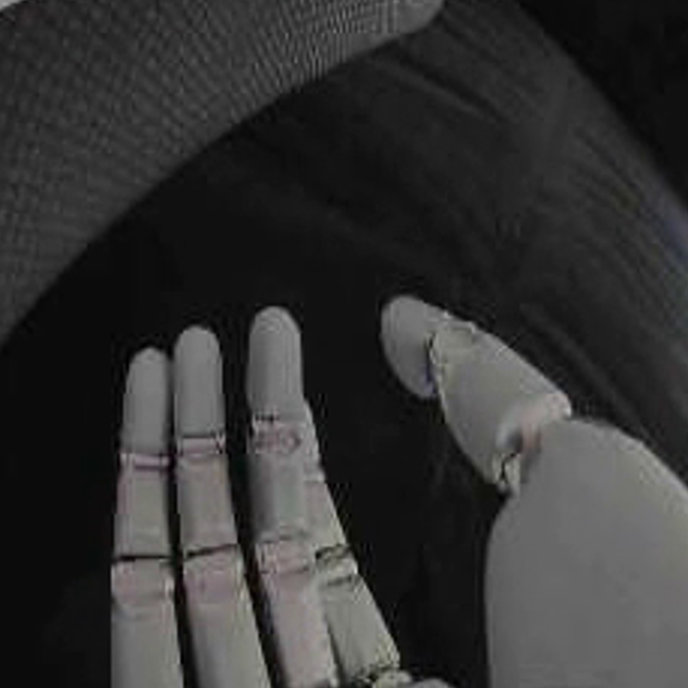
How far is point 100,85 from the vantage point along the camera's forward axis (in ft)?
0.62

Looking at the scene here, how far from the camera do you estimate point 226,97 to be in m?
0.31

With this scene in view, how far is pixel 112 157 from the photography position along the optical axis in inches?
8.99

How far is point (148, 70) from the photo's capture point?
0.707 feet

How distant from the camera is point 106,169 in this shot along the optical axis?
0.751 feet

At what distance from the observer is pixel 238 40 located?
274 mm
